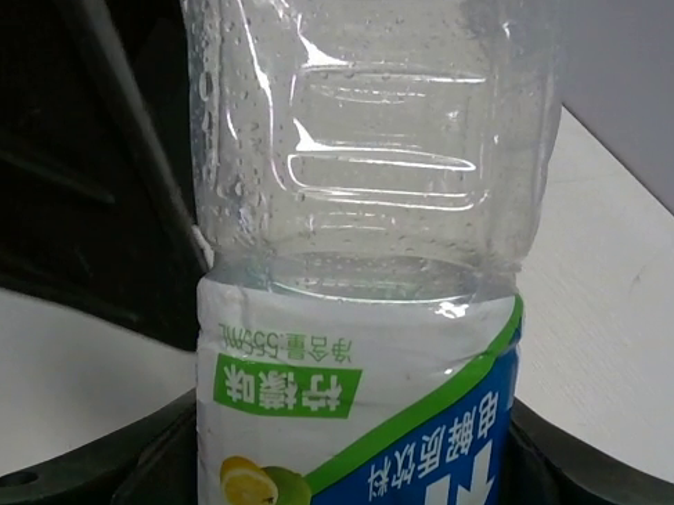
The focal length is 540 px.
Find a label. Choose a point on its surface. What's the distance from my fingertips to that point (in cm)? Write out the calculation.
Where the fingertips would meet: at (353, 385), depth ≈ 14.9 cm
Label: at (353, 419), depth ≈ 7.8 cm
Ahead = object depth - fingertip depth = 7.8 - 14.9 = -7.1 cm
Right of the fingertips ≈ 0.3 cm
Down from the fingertips ≈ -0.3 cm
Distance = √(ahead² + right² + down²) = √((-7.1)² + 0.3² + (-0.3)²) = 7.1 cm
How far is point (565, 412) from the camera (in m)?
0.36
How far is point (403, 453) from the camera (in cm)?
8.0
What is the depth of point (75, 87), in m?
0.09
